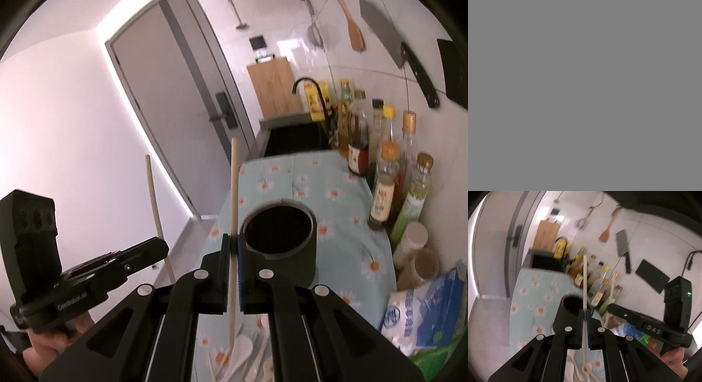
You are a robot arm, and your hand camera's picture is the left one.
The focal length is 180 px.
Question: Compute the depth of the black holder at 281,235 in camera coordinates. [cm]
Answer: about 29.1cm

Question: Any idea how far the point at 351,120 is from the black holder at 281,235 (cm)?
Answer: about 38.7cm

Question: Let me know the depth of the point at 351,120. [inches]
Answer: about 15.4in

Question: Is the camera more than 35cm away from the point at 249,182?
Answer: yes

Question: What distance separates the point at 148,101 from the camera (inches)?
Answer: about 48.8in

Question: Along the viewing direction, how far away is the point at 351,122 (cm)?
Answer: about 39.5cm

